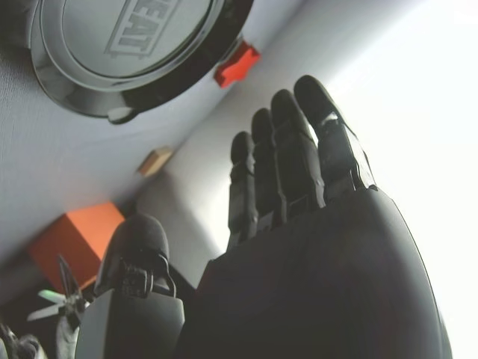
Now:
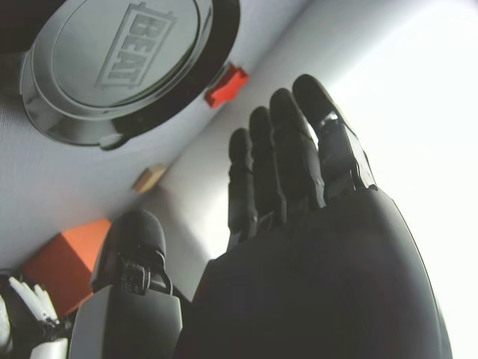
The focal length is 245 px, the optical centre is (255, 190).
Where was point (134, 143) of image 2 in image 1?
[143, 120]
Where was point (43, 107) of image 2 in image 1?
[52, 70]
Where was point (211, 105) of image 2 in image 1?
[221, 84]
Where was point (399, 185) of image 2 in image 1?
[410, 172]
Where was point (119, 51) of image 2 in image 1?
[130, 15]
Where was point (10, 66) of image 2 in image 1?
[20, 14]
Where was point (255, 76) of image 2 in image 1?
[267, 56]
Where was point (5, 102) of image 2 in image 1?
[12, 63]
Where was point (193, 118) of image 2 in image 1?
[201, 98]
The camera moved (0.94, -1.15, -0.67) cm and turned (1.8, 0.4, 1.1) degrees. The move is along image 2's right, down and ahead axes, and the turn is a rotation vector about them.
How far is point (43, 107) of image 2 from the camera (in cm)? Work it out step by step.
Same point in image 1: (52, 70)
Lens distortion: small
With the camera's turn undone = (52, 70) rotated by (-1.8, -0.4, -1.1) degrees = (50, 83)
Parallax in y = 83 − 107 = -24 px
Pixels from centre = 83 − 190 = -107 px
Depth = (focal length × move down − pixels from centre × move ahead) ÷ parallax = (245 × (-1.15) − (-107) × (-0.67)) ÷ (-24) = (-281.75 − 71.69) ÷ (-24) = -353.44 ÷ (-24) = 14.7 cm
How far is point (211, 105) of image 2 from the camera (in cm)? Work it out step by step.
Same point in image 1: (221, 84)
Lens distortion: small
With the camera's turn undone = (221, 84) rotated by (-1.8, -0.4, -1.1) degrees = (218, 94)
Parallax in y = 94 − 105 = -11 px
Pixels from centre = 94 − 190 = -96 px
Depth = (focal length × move down − pixels from centre × move ahead) ÷ parallax = (245 × (-1.15) − (-96) × (-0.67)) ÷ (-11) = (-281.75 − 64.32) ÷ (-11) = -346.07 ÷ (-11) = 31.5 cm
